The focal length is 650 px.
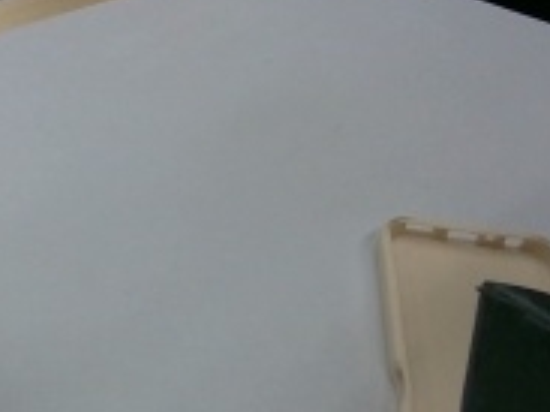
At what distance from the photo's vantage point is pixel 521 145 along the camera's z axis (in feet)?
1.386

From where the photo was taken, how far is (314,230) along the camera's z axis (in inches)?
12.87

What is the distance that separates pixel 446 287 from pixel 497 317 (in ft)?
0.718

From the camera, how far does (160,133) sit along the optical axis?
37.2 centimetres

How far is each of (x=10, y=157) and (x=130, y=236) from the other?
0.291 feet

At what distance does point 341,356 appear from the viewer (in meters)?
0.266

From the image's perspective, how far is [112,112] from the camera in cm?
38.0

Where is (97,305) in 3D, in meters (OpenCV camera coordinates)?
(-0.073, 0.041, 0.260)

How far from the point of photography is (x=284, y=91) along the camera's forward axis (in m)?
0.434

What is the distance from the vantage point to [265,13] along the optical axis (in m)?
0.526

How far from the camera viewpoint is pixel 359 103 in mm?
434

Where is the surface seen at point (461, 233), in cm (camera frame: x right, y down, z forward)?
(8.7, 1.4, 33.8)

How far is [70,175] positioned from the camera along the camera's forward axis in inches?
12.85

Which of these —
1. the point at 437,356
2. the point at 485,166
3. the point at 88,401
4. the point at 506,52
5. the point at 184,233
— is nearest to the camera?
the point at 88,401

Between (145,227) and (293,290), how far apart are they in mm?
75

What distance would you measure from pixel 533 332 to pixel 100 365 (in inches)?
7.12

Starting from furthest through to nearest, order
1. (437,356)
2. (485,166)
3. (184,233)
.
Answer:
(485,166) → (184,233) → (437,356)

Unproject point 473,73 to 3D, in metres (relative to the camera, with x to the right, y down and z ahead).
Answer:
(0.130, -0.088, 0.490)

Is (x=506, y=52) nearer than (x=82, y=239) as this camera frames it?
No

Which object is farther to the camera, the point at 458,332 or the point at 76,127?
the point at 76,127

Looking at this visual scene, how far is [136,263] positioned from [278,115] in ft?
0.521

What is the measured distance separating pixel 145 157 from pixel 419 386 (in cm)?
18.0

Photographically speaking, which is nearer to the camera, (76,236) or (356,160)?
(76,236)
